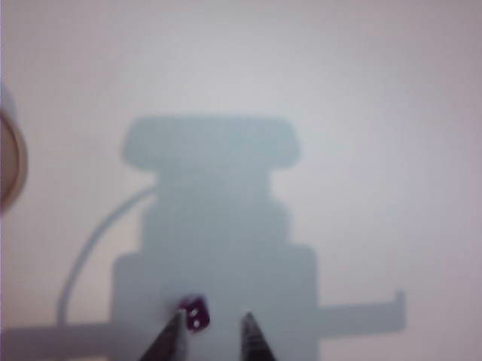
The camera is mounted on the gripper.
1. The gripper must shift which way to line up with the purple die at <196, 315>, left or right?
left
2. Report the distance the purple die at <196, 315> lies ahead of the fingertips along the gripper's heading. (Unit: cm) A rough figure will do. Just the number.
3
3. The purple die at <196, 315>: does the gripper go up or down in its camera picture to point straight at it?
down
